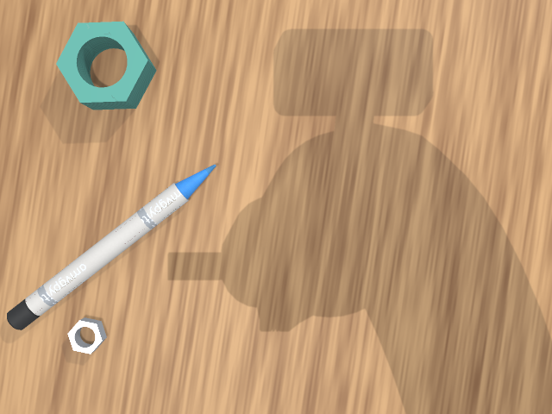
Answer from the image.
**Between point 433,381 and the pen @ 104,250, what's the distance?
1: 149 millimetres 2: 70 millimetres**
1

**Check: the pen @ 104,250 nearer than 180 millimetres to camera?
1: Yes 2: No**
2

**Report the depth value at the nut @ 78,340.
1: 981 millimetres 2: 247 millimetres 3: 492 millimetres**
2

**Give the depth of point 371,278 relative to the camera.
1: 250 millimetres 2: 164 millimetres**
1

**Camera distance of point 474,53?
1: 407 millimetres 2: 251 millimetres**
2

